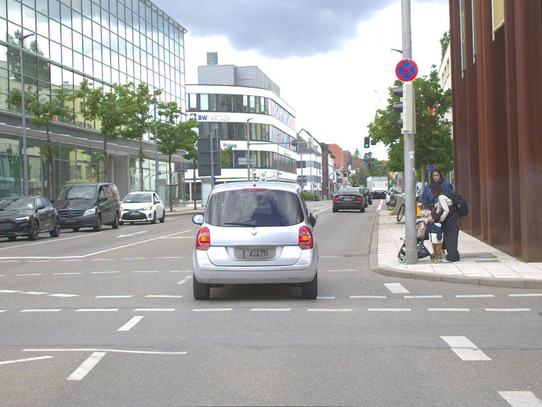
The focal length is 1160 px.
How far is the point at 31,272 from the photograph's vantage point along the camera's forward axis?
2144 centimetres

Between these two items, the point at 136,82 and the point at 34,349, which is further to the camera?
the point at 136,82

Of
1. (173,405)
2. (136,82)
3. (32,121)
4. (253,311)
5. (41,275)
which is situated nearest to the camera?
(173,405)

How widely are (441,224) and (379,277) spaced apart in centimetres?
218

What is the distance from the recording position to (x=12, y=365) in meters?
9.88

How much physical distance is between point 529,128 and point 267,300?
27.2 ft

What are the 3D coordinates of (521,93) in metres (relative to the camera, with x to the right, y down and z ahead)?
(4.64, -2.02, 21.54)

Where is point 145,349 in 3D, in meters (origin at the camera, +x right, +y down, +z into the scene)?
(-1.17, 1.35, 10.85)

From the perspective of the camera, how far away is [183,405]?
797cm

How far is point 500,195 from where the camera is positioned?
25537mm

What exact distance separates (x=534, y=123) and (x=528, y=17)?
1.80m

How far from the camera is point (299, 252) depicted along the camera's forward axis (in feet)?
47.8

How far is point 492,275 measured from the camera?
1755cm

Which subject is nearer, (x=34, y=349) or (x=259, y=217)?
(x=34, y=349)

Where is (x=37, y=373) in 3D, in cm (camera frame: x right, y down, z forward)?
(-191, 138, 949)

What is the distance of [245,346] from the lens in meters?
10.8

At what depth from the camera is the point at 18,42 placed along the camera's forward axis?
56996 millimetres

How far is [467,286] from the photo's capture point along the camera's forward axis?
1705 centimetres

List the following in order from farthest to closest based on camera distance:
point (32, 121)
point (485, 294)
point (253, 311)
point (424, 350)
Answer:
point (32, 121) > point (485, 294) > point (253, 311) > point (424, 350)

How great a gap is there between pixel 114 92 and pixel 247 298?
46381 mm

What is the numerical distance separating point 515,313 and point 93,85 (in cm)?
5005

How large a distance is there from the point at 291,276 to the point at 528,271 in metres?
5.09

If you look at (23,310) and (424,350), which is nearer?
(424,350)
